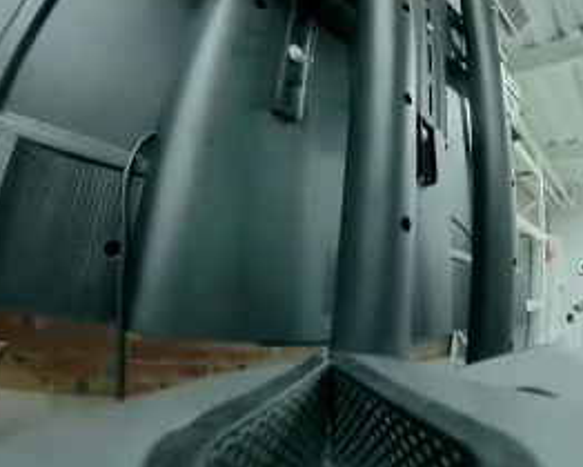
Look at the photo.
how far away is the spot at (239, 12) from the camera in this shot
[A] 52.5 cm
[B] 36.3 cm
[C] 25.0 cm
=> C
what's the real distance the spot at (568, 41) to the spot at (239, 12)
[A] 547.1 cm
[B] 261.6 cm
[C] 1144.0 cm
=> B
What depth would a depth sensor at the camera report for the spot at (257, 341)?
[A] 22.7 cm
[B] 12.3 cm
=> A
